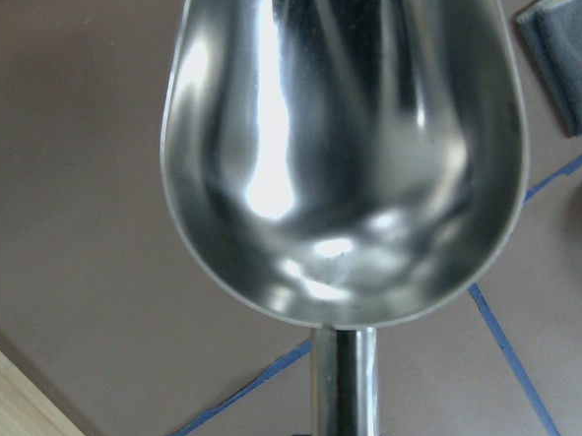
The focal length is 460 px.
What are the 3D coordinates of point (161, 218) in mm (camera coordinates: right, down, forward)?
(-101, 0, 360)

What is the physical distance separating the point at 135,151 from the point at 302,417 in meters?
0.265

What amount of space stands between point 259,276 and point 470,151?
0.083m

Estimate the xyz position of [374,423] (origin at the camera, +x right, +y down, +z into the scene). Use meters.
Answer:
(0.022, 0.053, 0.117)

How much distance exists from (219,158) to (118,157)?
22.3 cm

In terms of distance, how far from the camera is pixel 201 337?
376 mm

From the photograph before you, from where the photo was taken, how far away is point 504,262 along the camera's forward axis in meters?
0.415

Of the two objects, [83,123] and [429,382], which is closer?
[83,123]

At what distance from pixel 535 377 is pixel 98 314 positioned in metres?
0.401

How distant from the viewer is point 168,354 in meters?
0.373

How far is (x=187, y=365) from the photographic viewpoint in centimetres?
37.7

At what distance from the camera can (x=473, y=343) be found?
1.374 ft

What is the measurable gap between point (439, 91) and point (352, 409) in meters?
0.107

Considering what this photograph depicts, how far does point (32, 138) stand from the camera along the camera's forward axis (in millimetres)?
338

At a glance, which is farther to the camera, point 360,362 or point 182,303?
point 182,303

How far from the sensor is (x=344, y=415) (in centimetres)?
11.4

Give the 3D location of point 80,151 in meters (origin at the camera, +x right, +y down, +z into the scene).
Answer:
(-0.158, -0.050, 0.344)

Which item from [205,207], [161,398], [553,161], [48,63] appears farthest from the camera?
[553,161]

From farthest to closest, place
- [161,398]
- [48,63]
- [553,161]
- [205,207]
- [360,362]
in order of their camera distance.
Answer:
1. [553,161]
2. [161,398]
3. [48,63]
4. [205,207]
5. [360,362]

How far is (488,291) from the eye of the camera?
41.5 cm

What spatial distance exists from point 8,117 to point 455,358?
419 millimetres

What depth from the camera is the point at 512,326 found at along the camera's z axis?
1.390ft

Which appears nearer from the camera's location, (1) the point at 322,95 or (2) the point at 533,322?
(1) the point at 322,95
